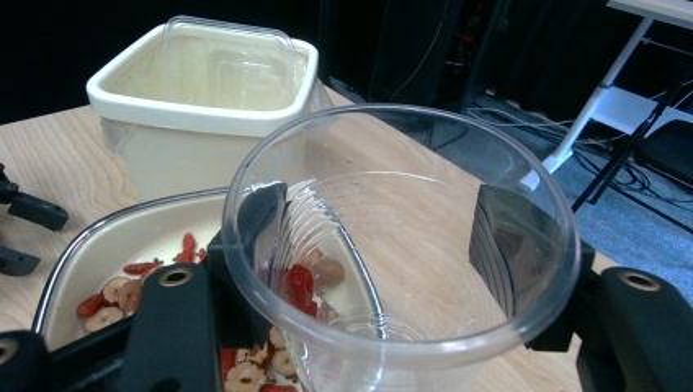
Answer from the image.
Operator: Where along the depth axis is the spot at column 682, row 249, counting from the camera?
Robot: ~52 in.
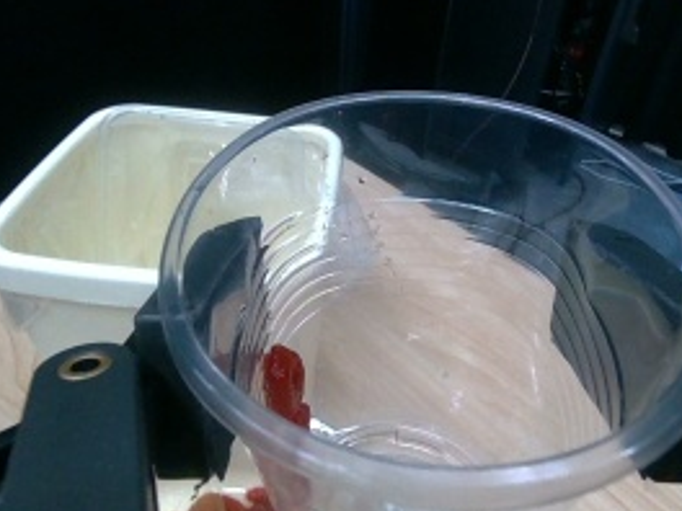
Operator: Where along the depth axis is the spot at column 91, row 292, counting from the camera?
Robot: ~10 in.
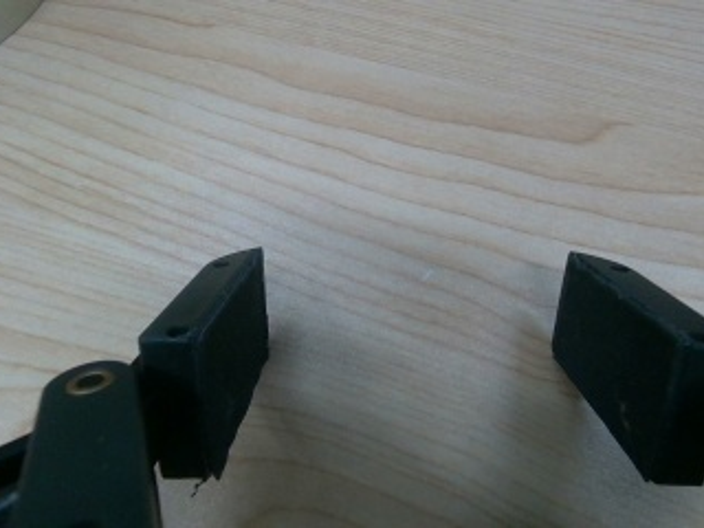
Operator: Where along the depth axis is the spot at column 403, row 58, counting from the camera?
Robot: ~6 in.
